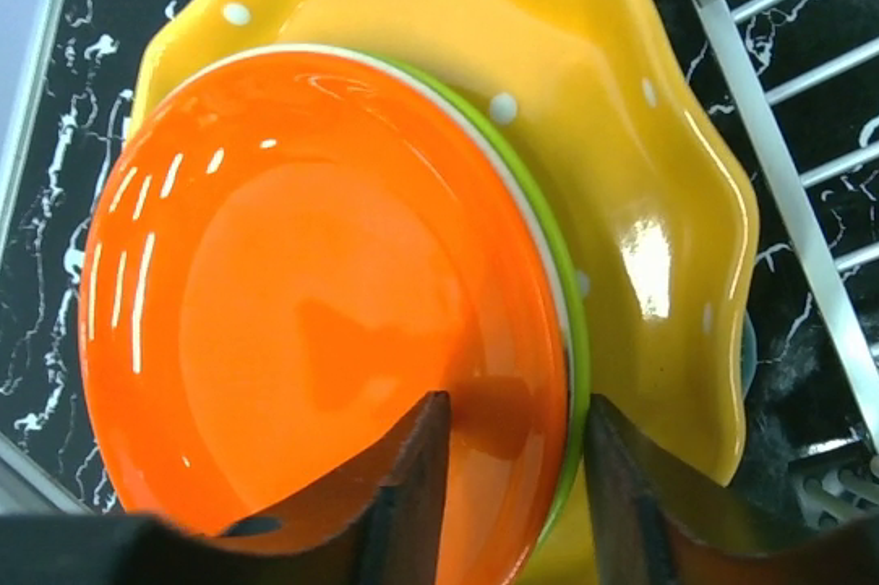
How far are the fingers' ends from the orange plate at column 312, row 258? Measure in mm. -> 63
left/right distance from the fingertips to the yellow dotted plate at column 532, row 20
Measure in mm. -> 4 right
What is the forward (approach-axis) distance from the jaw tips to the yellow dotted plate at column 532, row 20? Measure in mm. -> 62
